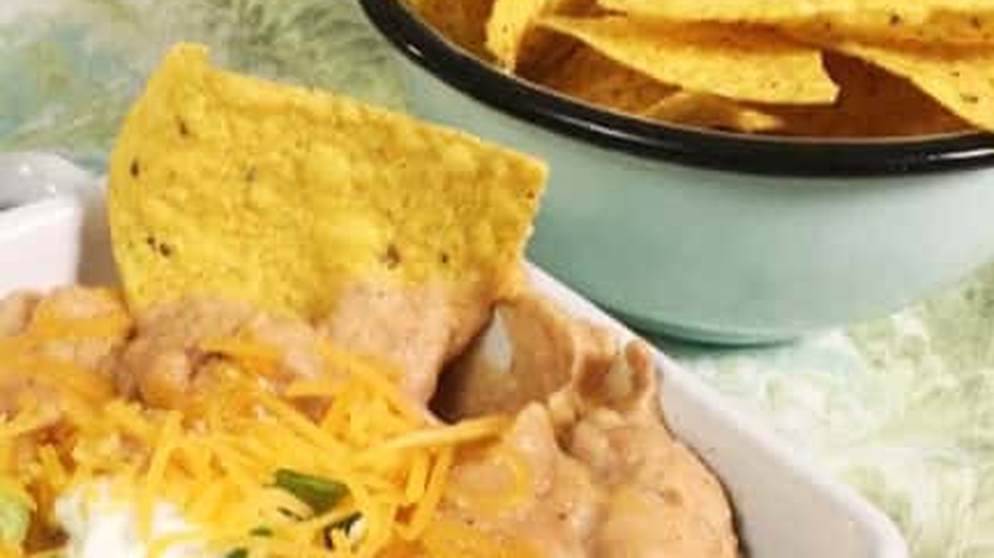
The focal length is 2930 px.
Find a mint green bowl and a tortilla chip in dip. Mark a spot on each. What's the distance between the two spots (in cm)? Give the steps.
Mint green bowl: pixel (702, 183), depth ~ 44.1 cm
Tortilla chip in dip: pixel (307, 197), depth ~ 42.2 cm
Gap across the image ~ 6.0 cm
Depth gap = 44.1 - 42.2 = 1.9 cm
Distance = sqrt(gap across the image**2 + depth gap**2) = sqrt(6.0**2 + 1.9**2) = 6.3 cm
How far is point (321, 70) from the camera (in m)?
0.563
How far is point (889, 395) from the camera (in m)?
0.480
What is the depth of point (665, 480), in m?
0.389
